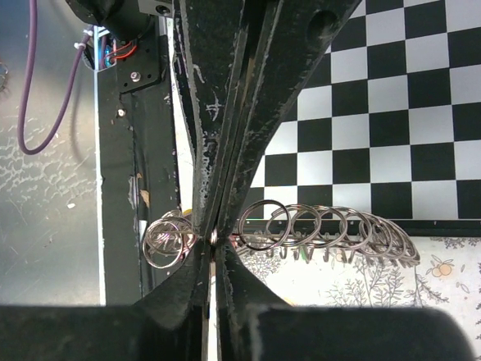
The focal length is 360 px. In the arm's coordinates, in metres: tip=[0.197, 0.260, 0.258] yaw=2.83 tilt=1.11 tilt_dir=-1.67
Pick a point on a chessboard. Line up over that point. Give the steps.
Chessboard: at (413, 141)
Spot straight below the gripper: (306, 257)
Error right in the image ≈ 0.105 m
Error up in the image ≈ 0.106 m
Image right, in the arm's axes = (cos(yaw), sin(yaw)) = (cos(2.83), sin(2.83)) = (-0.952, 0.307)
Image up, in the arm's axes = (-sin(yaw), cos(yaw)) = (-0.307, -0.952)
Move = error right * image right + error up * image up = 0.105 * (-0.952, 0.307) + 0.106 * (-0.307, -0.952) = (-0.133, -0.069) m
Target = tip + move = (0.197, 0.260) + (-0.133, -0.069) = (0.064, 0.191) m
Distance to move = sqrt((-0.133)^2 + (-0.069)^2) = 0.150 m
Lined up to begin with (within 0.02 m)? 0.150 >= 0.02, so no
